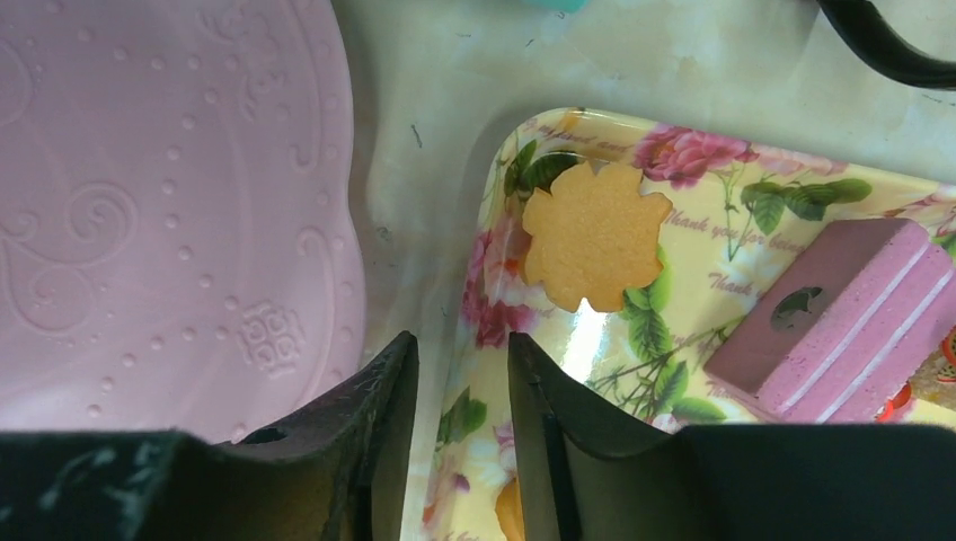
Query: Are the robot's fingers to the right of the floral tray at (x=758, y=194)?
a) No b) Yes
Result: a
Query: Horizontally speaking, would a leftward step take the gripper toward the pink cake at (x=851, y=320)?
a) No b) Yes
Result: a
Query: To bring the pink cake at (x=851, y=320) over to the floral tray at (x=758, y=194), does the robot need to move it down or up in the image?
a) up b) down
Result: a
